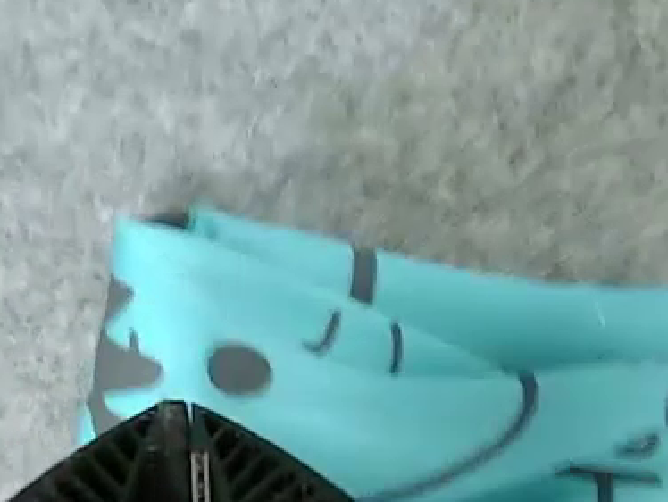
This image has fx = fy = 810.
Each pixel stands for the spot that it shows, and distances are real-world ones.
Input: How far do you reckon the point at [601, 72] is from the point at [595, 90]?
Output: 0.3 centimeters
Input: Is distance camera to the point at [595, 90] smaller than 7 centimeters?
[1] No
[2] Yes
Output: 1
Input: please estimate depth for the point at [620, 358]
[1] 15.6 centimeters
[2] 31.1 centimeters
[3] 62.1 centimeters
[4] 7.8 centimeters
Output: 1
